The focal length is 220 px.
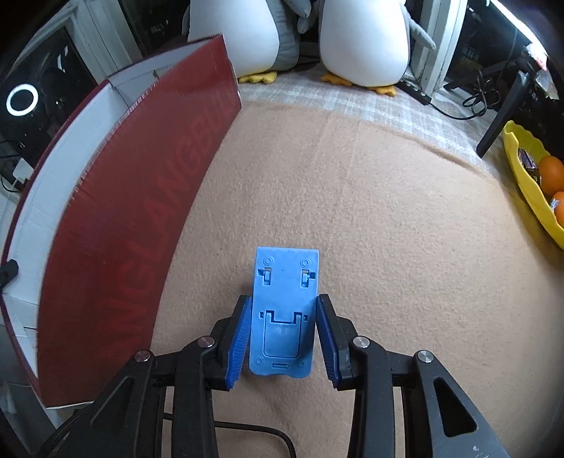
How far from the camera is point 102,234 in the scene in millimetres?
90

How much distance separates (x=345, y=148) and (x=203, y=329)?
200 mm

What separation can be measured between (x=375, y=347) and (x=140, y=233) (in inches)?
5.80

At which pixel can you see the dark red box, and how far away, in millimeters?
(116,247), 102 millimeters

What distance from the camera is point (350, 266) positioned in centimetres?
15.1

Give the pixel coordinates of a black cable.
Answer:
(253, 427)

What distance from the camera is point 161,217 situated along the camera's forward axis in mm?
142

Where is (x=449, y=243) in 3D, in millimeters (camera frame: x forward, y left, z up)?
(150, -146, 1)

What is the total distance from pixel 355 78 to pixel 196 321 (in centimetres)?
32.9

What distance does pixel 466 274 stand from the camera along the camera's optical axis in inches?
5.45

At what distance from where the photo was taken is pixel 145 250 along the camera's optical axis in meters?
0.130

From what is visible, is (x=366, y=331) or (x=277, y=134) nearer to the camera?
(x=366, y=331)

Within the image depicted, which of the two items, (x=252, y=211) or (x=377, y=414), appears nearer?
(x=377, y=414)

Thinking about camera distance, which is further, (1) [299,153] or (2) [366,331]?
(1) [299,153]

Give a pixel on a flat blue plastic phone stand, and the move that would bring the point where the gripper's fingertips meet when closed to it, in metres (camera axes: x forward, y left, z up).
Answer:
(284, 310), offset (-0.015, 0.001, 0.001)

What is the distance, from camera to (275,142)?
198mm

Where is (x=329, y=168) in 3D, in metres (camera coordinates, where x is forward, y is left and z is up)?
(0.182, -0.041, 0.068)

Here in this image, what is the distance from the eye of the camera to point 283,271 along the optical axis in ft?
0.393

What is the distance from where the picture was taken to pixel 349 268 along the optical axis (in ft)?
0.496

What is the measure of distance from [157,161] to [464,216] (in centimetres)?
26.6
